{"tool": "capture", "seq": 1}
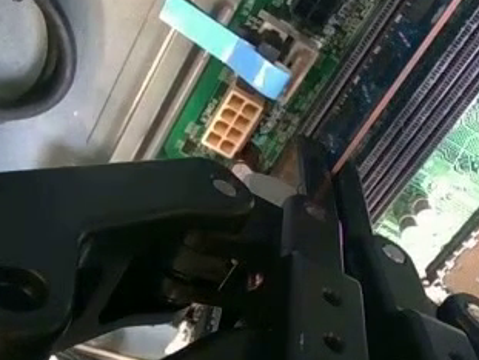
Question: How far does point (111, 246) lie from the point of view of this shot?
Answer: 3.6 inches

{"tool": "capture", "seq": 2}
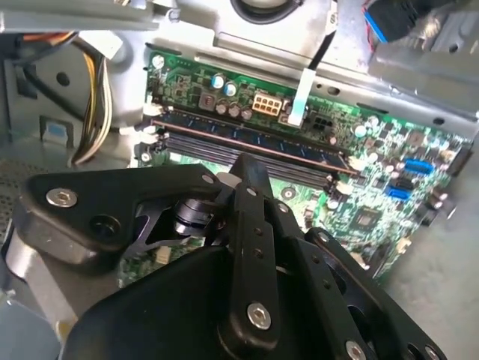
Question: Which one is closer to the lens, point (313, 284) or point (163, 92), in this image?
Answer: point (313, 284)

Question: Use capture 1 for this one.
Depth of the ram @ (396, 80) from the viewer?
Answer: 6.4 inches

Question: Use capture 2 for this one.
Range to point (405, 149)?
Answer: 8.8 inches

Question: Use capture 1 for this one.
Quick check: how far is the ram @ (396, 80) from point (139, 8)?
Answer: 3.0 inches

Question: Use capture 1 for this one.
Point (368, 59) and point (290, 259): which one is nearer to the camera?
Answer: point (290, 259)

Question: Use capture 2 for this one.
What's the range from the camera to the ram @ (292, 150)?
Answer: 7.7 inches

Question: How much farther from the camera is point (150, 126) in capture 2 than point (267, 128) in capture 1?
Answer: 1.4 inches

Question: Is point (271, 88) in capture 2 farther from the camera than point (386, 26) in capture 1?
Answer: yes

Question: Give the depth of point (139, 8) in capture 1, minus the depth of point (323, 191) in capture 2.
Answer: -2.2 inches

